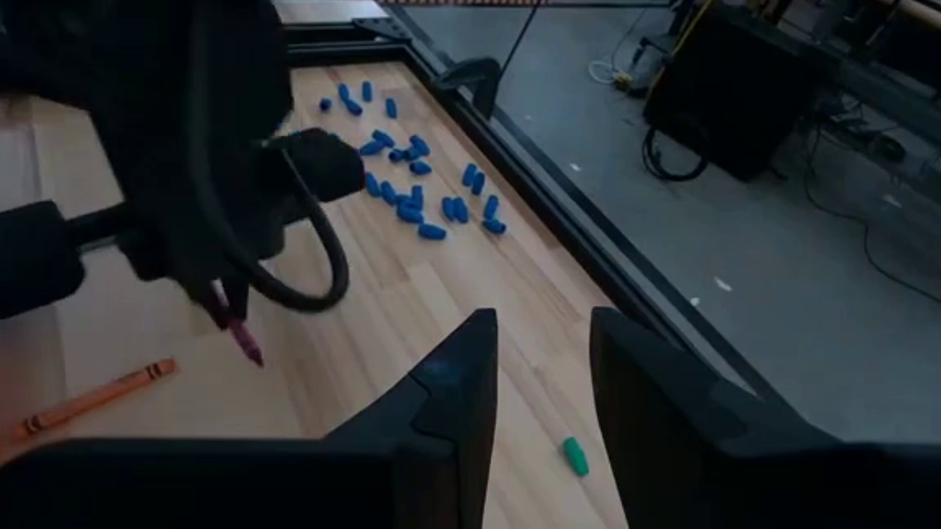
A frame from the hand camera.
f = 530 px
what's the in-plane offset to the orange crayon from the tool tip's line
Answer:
23 centimetres to the left, 14 centimetres down
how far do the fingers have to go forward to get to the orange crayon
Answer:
~17 centimetres
